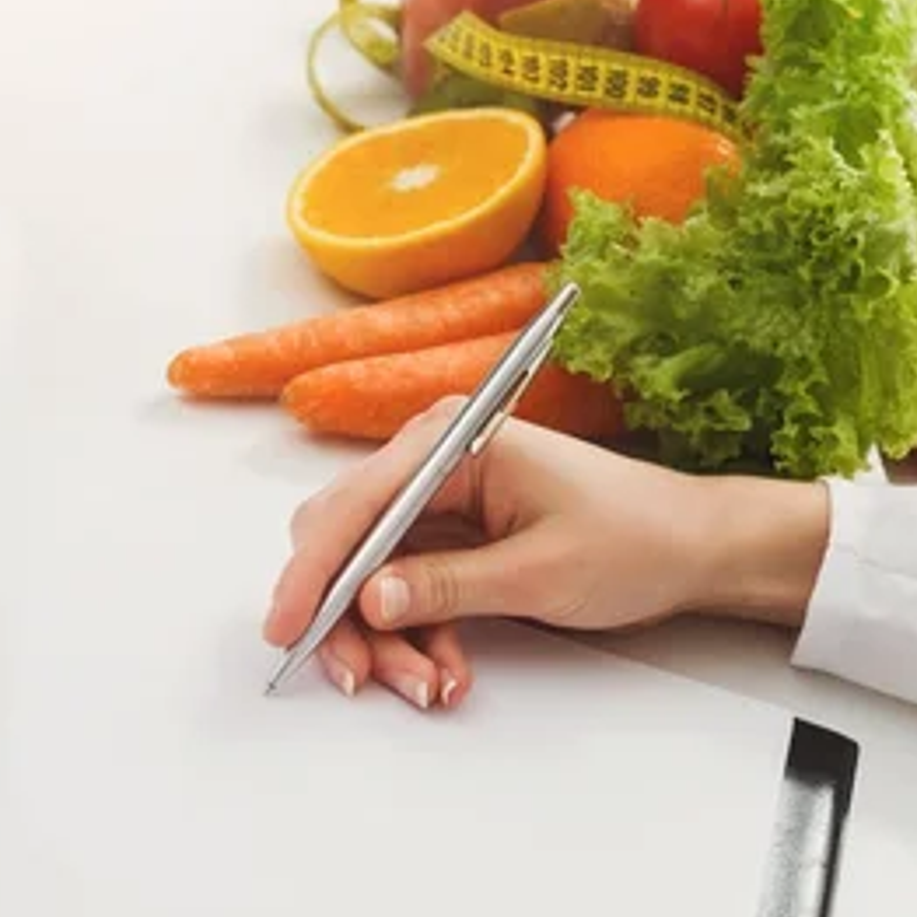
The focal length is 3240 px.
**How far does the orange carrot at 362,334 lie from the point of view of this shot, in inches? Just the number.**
36.5

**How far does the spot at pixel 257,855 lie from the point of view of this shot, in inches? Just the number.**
29.7

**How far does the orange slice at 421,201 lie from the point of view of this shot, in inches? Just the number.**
38.4

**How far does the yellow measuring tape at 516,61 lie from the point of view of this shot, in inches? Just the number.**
39.5

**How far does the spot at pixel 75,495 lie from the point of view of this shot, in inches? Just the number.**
33.5

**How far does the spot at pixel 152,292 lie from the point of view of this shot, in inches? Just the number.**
37.0

